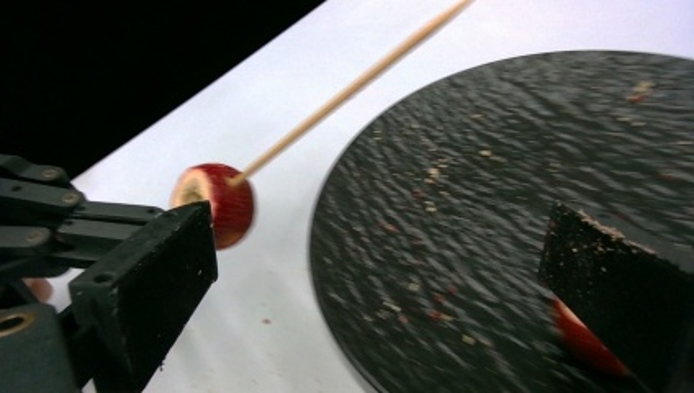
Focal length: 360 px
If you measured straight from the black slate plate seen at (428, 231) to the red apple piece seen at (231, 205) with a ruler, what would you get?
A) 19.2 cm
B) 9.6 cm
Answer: B
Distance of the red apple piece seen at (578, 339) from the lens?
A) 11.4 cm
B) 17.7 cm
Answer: A
